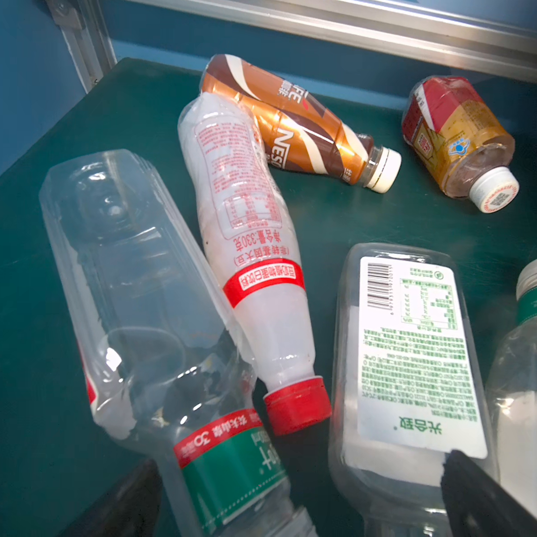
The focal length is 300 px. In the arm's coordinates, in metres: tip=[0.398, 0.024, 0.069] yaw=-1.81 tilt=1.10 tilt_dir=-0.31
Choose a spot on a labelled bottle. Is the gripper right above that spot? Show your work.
Labelled bottle: at (310, 144)
Going straight down, the gripper lands at: (292, 467)
Error right in the image: about 0.016 m
Error up in the image: about 0.207 m
Image right, in the arm's axes = (cos(yaw), sin(yaw)) = (cos(-1.81), sin(-1.81)) = (-0.237, -0.972)
Image up, in the arm's axes = (-sin(yaw), cos(yaw)) = (0.972, -0.237)
Move = error right * image right + error up * image up = 0.016 * (-0.237, -0.972) + 0.207 * (0.972, -0.237) = (0.197, -0.065) m
New position = tip + move = (0.398, 0.024) + (0.197, -0.065) = (0.595, -0.041) m
Distance to move = sqrt(0.197^2 + (-0.065)^2) = 0.207 m
Lined up (within 0.02 m)? 0.207 >= 0.02, so no
